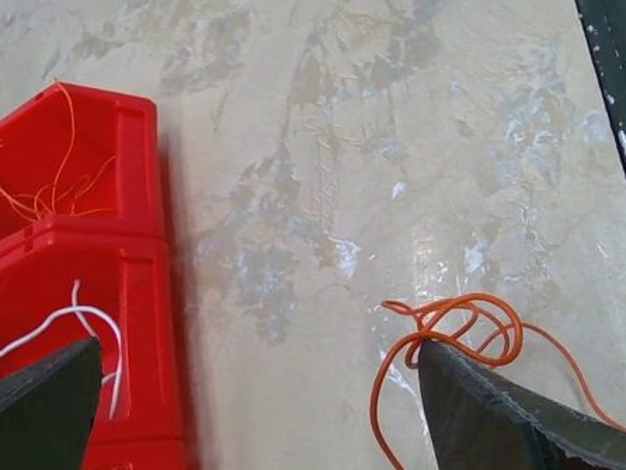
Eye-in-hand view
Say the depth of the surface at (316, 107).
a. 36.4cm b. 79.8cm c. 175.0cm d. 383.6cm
a.
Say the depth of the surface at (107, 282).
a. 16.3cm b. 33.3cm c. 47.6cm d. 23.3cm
b.
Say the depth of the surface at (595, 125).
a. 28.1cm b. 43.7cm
a.
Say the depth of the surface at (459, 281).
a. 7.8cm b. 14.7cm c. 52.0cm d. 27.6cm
d.
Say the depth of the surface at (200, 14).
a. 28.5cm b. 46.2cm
b.
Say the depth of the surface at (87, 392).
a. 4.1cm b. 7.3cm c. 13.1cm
c.
